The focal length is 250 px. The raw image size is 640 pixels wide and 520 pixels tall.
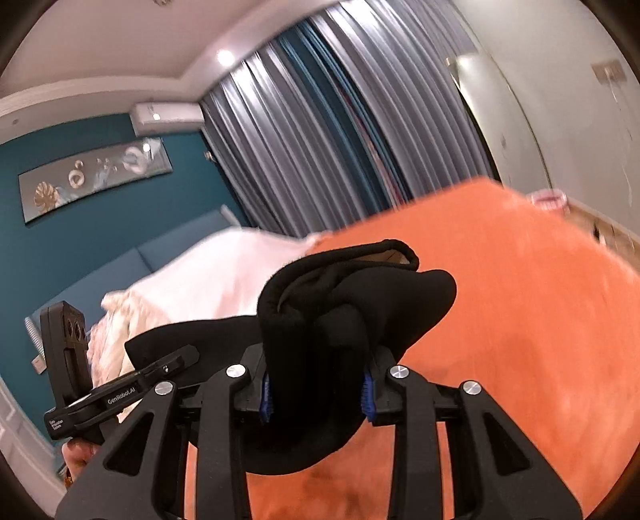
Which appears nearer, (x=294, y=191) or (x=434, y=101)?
(x=434, y=101)

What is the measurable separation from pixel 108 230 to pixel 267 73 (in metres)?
1.968

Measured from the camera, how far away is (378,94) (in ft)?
5.383

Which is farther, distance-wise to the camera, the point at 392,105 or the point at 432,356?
the point at 392,105

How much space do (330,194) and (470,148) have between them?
1312 mm

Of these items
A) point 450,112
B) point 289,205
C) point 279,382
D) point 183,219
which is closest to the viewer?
point 279,382

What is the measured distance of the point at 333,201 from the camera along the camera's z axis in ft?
7.105

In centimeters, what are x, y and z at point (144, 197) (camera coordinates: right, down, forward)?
(-142.2, -52.3, 158.8)

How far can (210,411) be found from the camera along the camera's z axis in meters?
0.062

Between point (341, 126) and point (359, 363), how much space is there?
7.000ft

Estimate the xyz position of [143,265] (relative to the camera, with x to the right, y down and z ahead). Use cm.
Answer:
(-114.2, 2.9, 130.3)

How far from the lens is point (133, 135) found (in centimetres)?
153.9

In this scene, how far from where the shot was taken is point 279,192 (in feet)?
7.535

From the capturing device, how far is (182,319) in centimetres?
79.7

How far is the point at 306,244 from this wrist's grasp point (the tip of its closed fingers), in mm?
1514

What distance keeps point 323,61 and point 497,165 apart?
177.2 cm

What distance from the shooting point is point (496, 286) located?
0.423 metres

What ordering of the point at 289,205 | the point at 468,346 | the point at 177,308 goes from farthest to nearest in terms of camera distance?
1. the point at 289,205
2. the point at 177,308
3. the point at 468,346

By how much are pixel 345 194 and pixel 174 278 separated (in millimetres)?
1597

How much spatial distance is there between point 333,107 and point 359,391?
219.8 cm

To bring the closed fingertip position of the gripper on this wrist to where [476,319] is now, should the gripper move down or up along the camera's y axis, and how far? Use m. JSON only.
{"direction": "down", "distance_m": 0.074}

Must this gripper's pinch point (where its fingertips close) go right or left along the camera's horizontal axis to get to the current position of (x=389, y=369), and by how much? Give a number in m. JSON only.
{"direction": "right", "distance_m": 0.026}

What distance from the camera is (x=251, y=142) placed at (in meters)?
2.169

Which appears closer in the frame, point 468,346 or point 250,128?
point 468,346

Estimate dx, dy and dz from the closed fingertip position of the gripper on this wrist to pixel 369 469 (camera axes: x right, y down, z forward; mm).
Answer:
(66, 240, 103)

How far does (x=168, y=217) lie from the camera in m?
1.745

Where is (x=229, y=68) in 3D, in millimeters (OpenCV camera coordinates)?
(-931, -2001, 1838)
